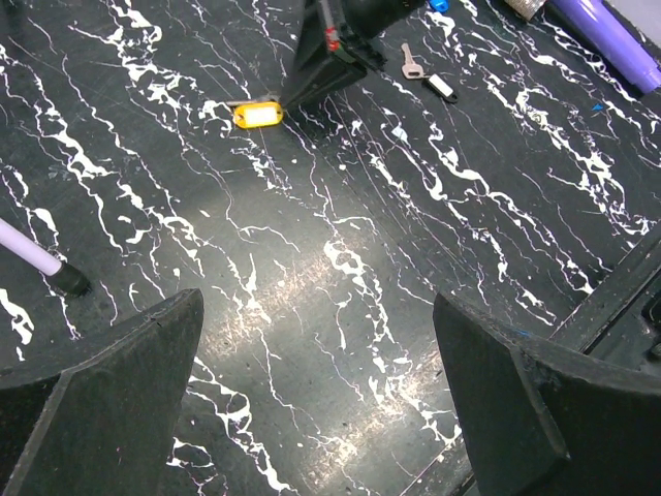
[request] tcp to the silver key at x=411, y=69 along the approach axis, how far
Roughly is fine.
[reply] Around 38 centimetres
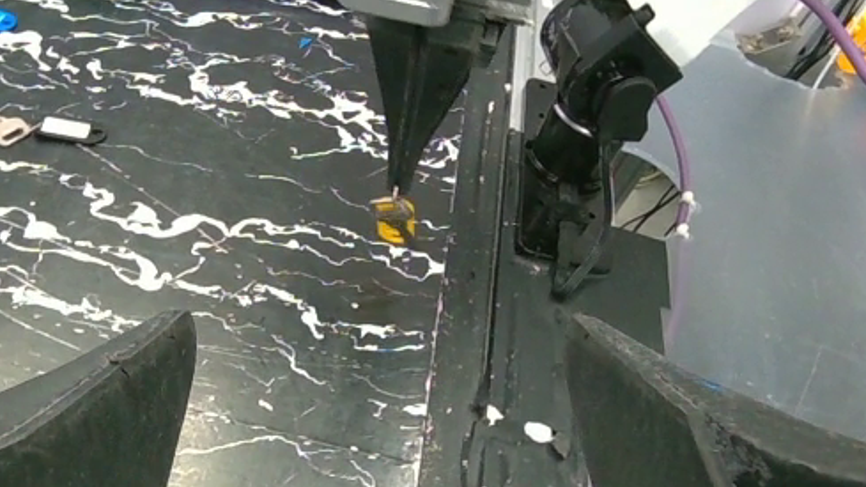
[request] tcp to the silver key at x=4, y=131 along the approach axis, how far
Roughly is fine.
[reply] Around 28 centimetres
